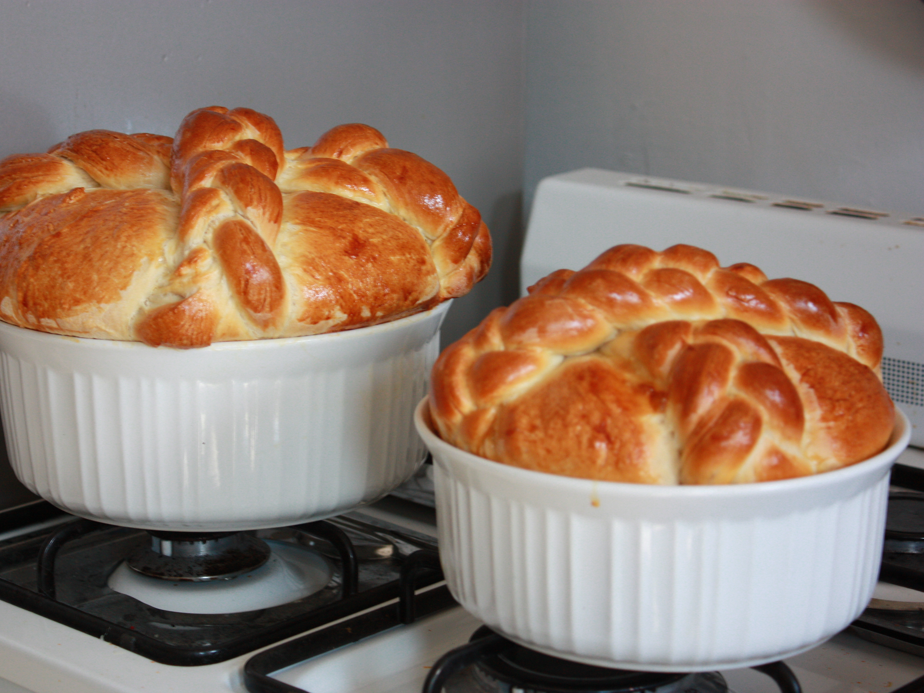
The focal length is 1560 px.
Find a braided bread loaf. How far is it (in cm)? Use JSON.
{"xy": [215, 236], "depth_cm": 76.4}
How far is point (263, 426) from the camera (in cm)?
79.0
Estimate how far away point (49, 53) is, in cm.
99.4
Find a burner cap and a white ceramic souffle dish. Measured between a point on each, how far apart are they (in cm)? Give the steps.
Burner cap: pixel (199, 556), depth ≈ 87.0 cm
White ceramic souffle dish: pixel (660, 558), depth ≈ 64.5 cm
Difference in the image plane ≈ 22.2 cm
Depth difference = 87.0 - 64.5 = 22.5 cm
Total distance = √(difference in the image plane² + depth difference²) = √(22.2² + 22.5²) = 31.6 cm
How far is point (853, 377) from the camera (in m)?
0.68
